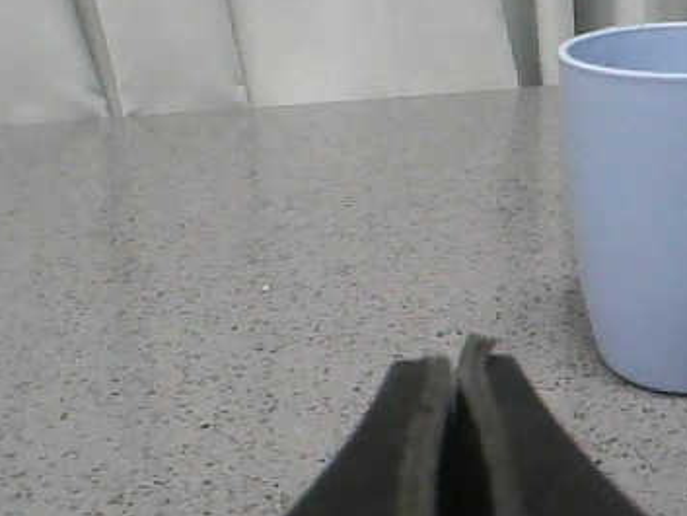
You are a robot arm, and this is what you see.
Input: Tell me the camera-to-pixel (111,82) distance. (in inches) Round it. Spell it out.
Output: Twenty-seven inches.
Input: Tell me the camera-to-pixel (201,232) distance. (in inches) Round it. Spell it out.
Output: Eighteen inches.
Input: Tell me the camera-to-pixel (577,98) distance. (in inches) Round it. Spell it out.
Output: Eleven inches.
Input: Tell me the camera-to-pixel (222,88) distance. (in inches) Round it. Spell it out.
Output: Twenty-seven inches.
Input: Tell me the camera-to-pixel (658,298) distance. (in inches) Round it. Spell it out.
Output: Eleven inches.
